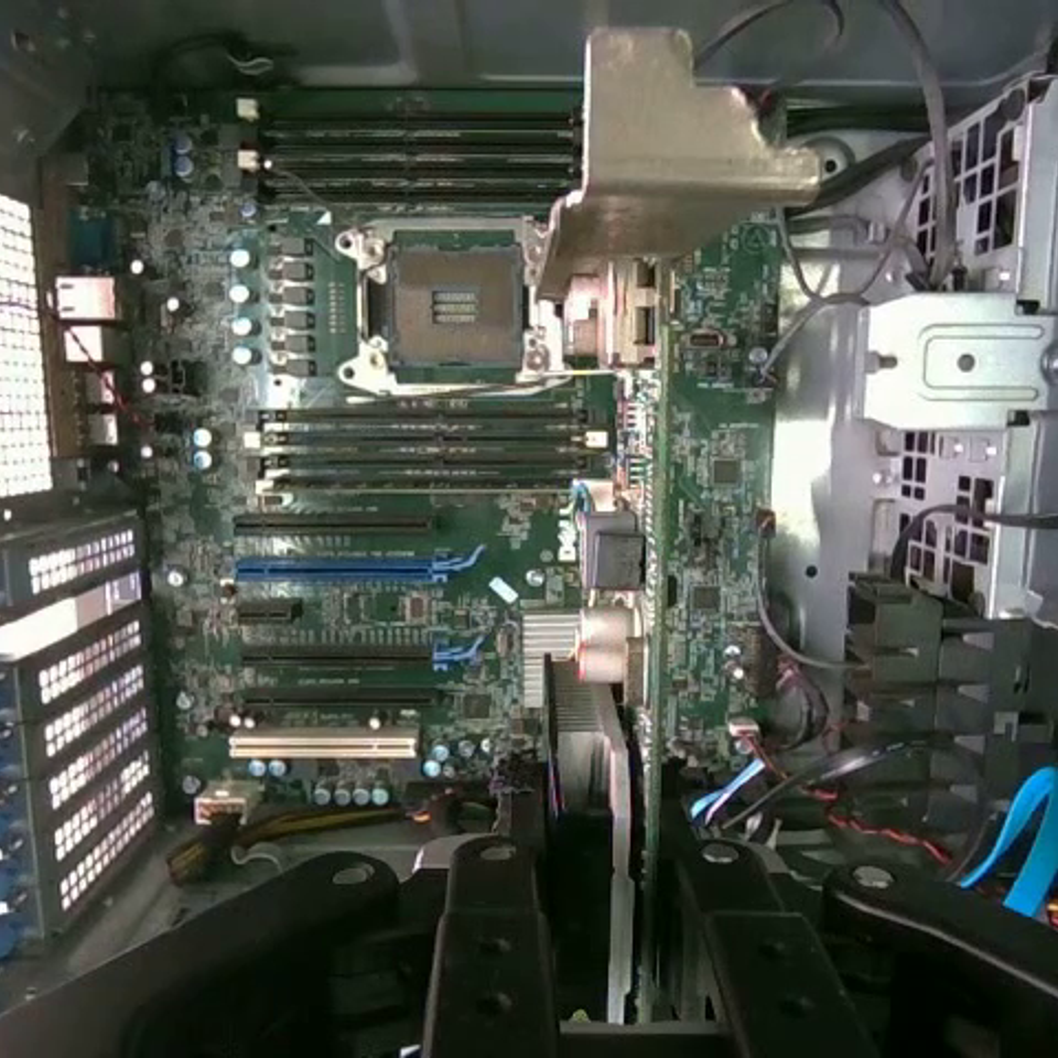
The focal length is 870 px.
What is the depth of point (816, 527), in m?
0.415
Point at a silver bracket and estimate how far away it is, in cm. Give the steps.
Location: (951, 362)
Edge pixels: (977, 294), (977, 428)
Span in pixels = 428 - 294 = 134 px
Actual span ≈ 4.8 cm
Distance = focal length × actual span / span in pixels = 870 × 4.8 / 134 = 31.2 cm
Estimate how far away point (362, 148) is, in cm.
37.0
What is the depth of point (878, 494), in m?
0.412
